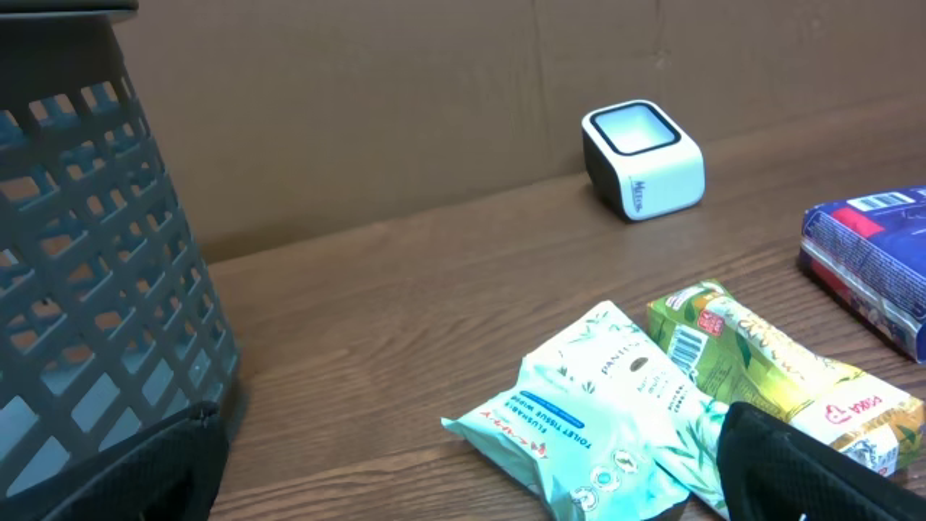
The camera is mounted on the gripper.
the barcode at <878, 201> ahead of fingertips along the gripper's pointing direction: 0.238 meters
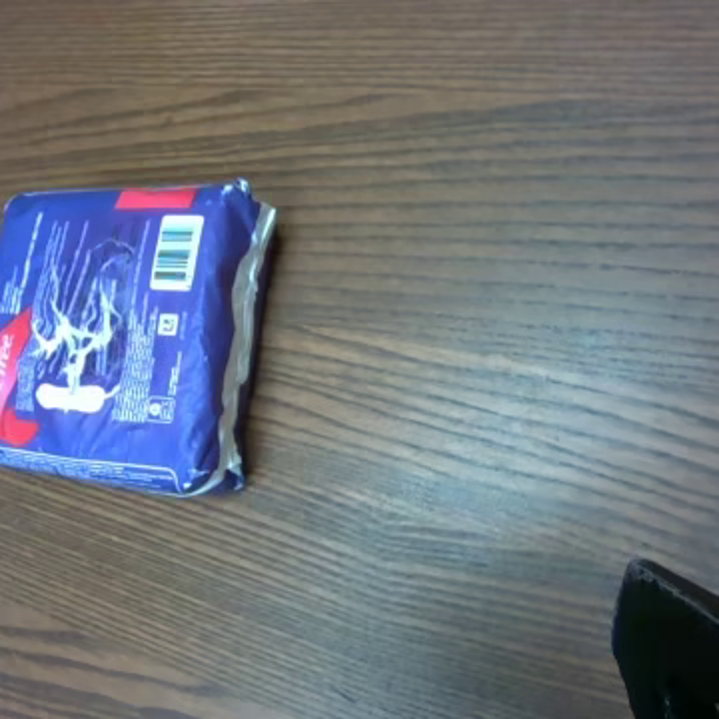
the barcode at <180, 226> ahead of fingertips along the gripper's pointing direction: 0.193 meters
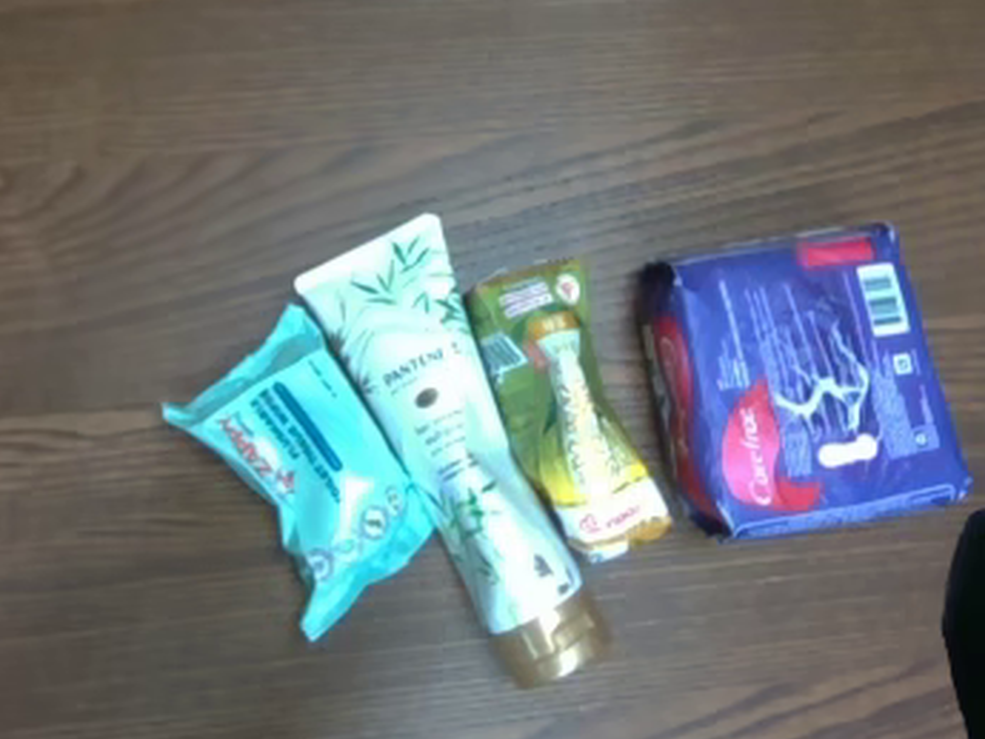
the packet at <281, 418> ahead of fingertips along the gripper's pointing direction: 0.267 meters
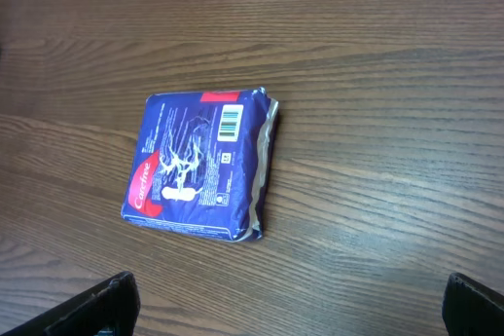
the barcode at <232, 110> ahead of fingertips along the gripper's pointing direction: 0.193 meters
